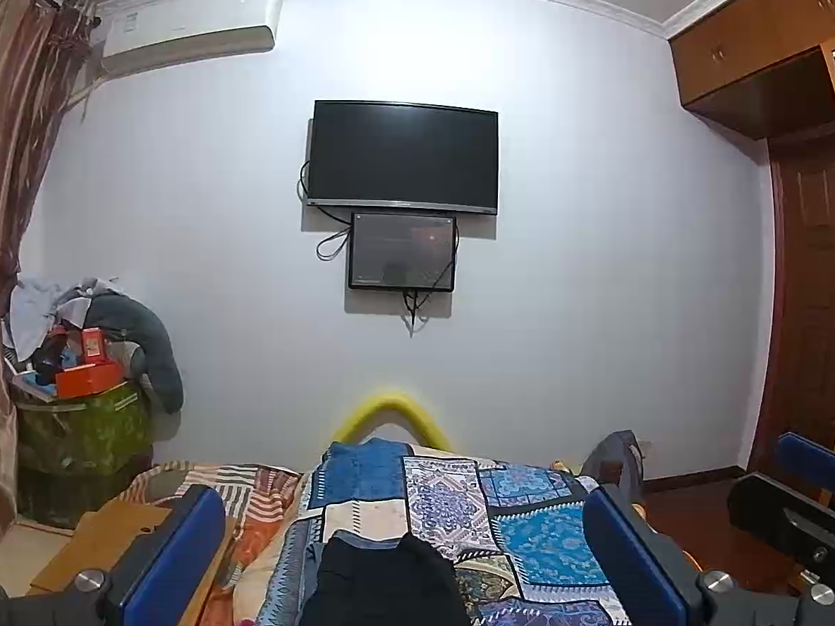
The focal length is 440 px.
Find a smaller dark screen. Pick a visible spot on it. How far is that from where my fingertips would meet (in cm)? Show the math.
Where the fingertips would meet: at (404, 479), depth ≈ 13.1 cm
Smaller dark screen: at (403, 252), depth ≈ 157.6 cm
Forward = object depth - fingertip depth = 157.6 - 13.1 = 144.5 cm
Right of the fingertips ≈ -0.6 cm
Down from the fingertips ≈ -45.8 cm
Distance = sqrt(forward^2 + right^2 + down^2) = sqrt(144.5^2 + (-0.6)^2 + (-45.8)^2) = 151.6 cm
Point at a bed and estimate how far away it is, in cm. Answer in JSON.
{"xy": [551, 532], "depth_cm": 75.7}
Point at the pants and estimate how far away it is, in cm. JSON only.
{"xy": [378, 610], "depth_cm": 51.1}
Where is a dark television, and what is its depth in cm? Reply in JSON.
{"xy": [403, 155], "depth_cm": 150.0}
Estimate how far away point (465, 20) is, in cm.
145.4
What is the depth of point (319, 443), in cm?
175.8
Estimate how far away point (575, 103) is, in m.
1.571
